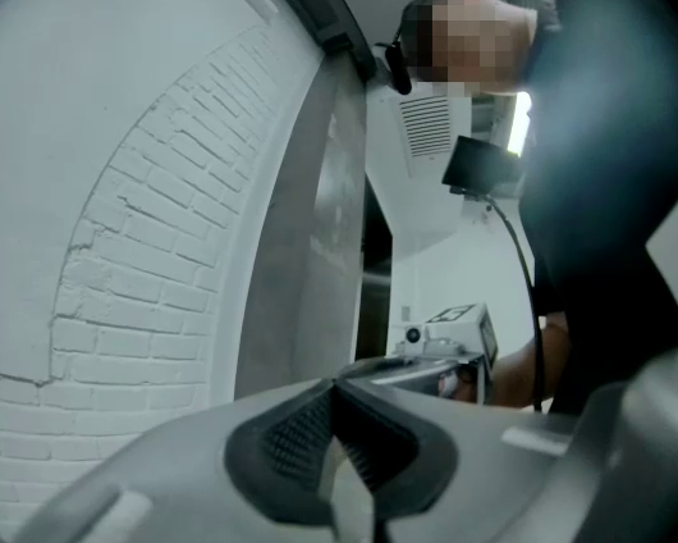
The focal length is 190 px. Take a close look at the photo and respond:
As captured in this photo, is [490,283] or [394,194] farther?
[490,283]

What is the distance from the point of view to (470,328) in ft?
0.518

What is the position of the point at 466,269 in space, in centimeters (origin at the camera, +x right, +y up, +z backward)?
(215.8, 5.8, -301.0)

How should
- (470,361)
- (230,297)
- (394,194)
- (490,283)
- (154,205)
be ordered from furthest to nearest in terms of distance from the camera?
(490,283) → (394,194) → (230,297) → (154,205) → (470,361)

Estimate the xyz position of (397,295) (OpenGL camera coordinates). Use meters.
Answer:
(1.013, -0.402, -3.288)

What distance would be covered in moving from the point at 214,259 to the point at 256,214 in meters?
0.206

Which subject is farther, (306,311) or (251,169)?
(251,169)

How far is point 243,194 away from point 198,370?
545 mm

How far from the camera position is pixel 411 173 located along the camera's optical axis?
1851 mm

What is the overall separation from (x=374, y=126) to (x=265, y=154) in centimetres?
117.3

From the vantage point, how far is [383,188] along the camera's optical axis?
6.971 ft

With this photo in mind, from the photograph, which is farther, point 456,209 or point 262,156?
point 456,209

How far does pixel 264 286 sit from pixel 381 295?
2780 mm

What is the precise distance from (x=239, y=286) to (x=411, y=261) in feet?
10.638

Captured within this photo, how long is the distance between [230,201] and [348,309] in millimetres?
531

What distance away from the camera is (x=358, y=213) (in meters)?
0.832

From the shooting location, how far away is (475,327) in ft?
0.507

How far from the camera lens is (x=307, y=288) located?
1.585ft

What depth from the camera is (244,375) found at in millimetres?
457

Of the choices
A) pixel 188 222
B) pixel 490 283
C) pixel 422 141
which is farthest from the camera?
pixel 490 283

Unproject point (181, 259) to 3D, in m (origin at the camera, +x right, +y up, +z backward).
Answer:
(-0.380, 0.036, -0.381)

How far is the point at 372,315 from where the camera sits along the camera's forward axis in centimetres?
296.2

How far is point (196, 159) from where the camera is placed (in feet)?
1.319
